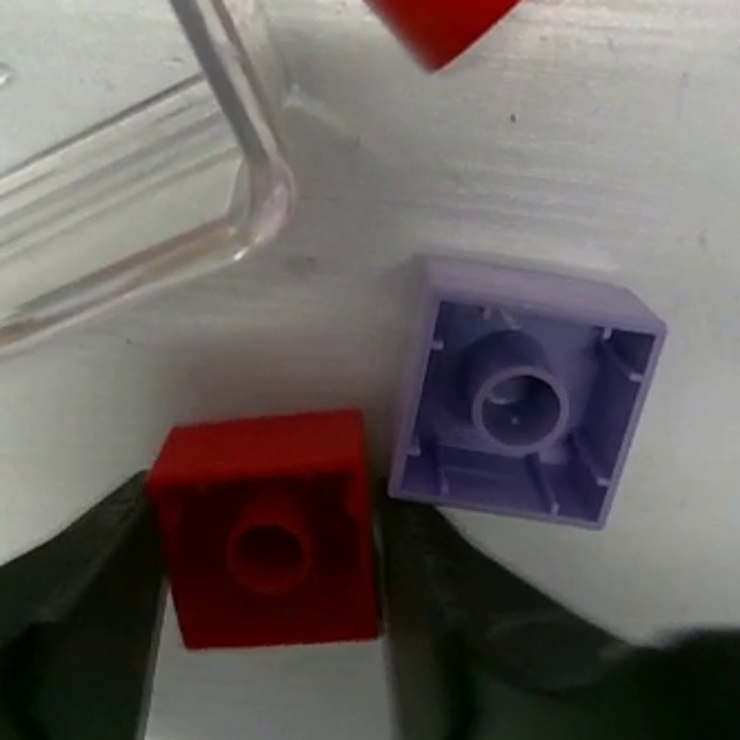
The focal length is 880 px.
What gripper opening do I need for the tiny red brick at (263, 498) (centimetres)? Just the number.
3.2
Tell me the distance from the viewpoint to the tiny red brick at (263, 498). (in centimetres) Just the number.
13.0
